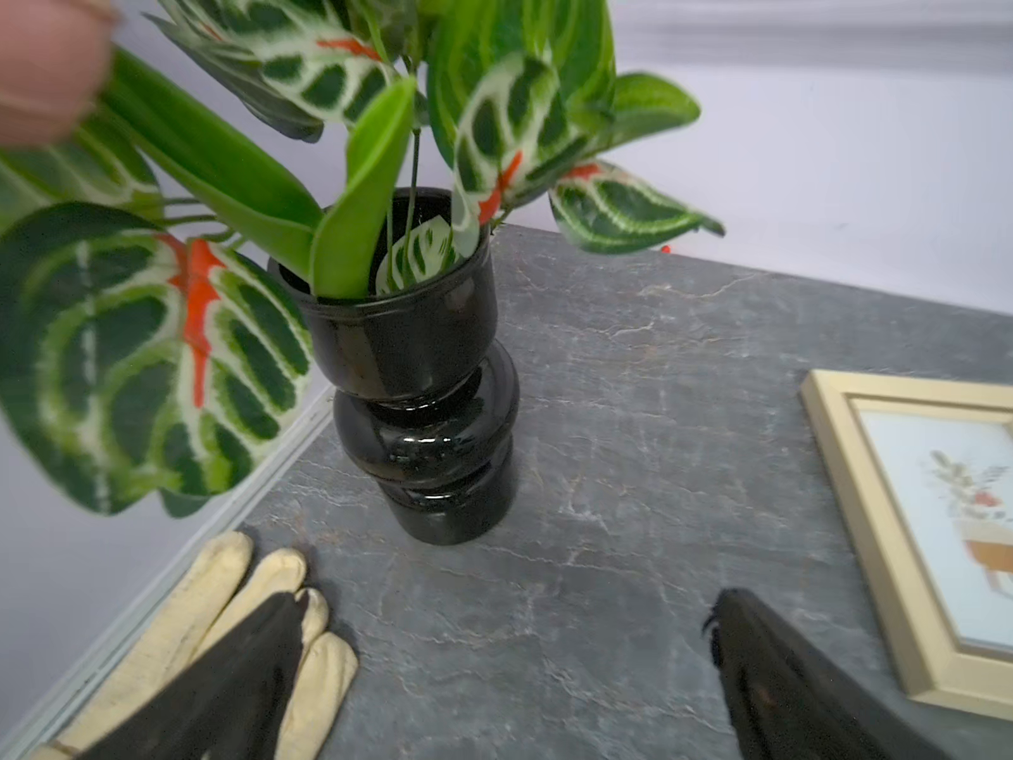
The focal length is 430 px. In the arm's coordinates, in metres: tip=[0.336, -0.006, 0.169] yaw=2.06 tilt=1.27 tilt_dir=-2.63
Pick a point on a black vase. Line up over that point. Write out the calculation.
Black vase: pixel (413, 357)
Going straight down, the gripper lands at: (518, 737)
Gap right in the picture ≈ -0.035 m
Gap up in the picture ≈ 0.094 m
Picture right, in the arm's axes = (cos(yaw), sin(yaw)) = (cos(2.06), sin(2.06)) = (-0.470, 0.883)
Picture up, in the arm's axes = (-sin(yaw), cos(yaw)) = (-0.883, -0.470)
Move = gap right · picture right + gap up · picture up = -0.035 · (-0.470, 0.883) + 0.094 · (-0.883, -0.470) = (-0.067, -0.075) m
Goal = tip + move = (0.336, -0.006) + (-0.067, -0.075) = (0.269, -0.081) m
Length of the move = √((-0.067)² + (-0.075)²) = 0.101 m
Lined up before the move (within 0.02 m)? 0.101 ≥ 0.02, so no
